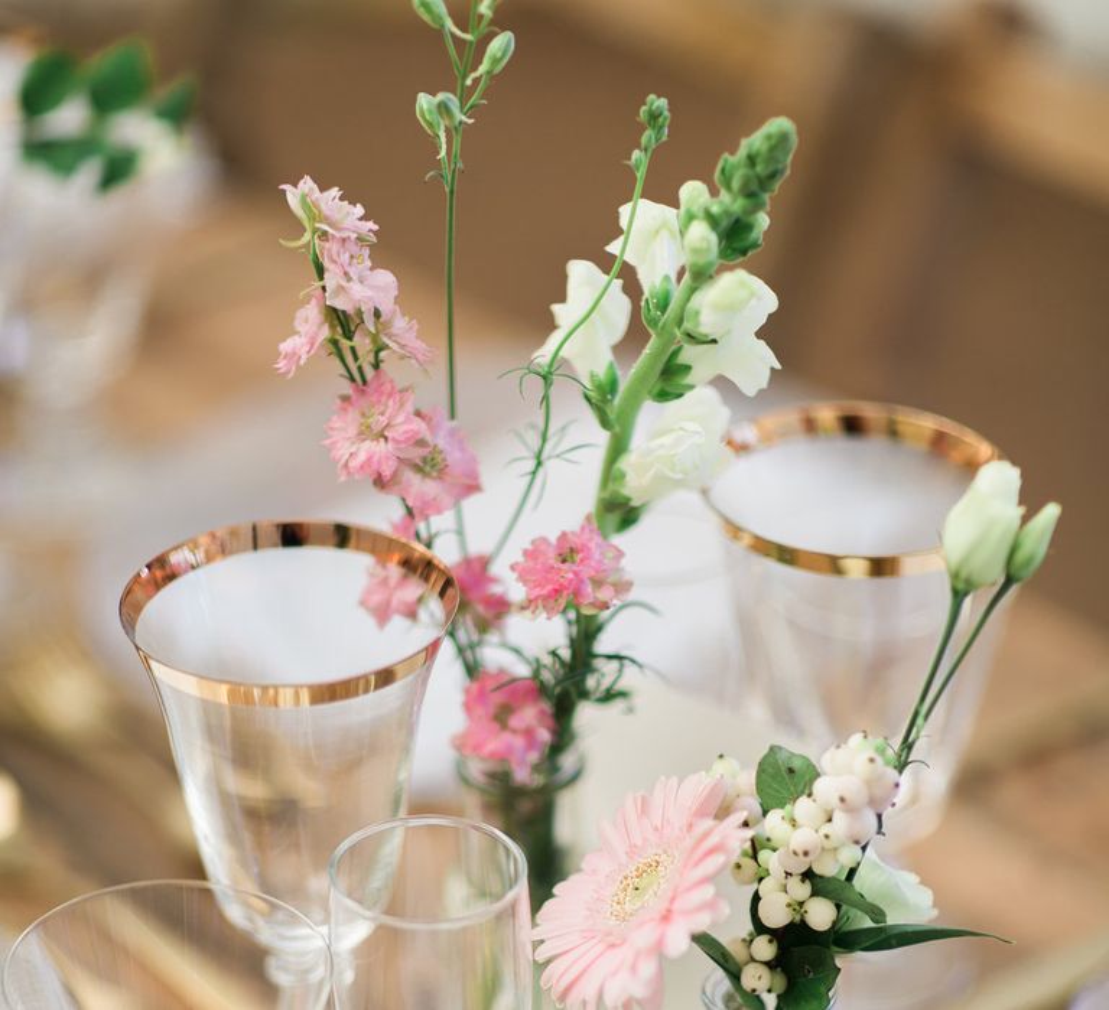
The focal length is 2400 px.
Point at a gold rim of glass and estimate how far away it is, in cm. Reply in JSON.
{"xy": [285, 540], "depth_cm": 67.0}
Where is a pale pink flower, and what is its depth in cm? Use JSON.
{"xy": [638, 895], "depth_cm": 58.8}
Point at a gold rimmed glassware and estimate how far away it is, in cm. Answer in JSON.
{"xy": [285, 696], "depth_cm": 61.4}
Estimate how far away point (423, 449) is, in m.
0.638
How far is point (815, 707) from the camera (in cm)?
80.5
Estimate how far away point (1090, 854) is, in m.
0.984
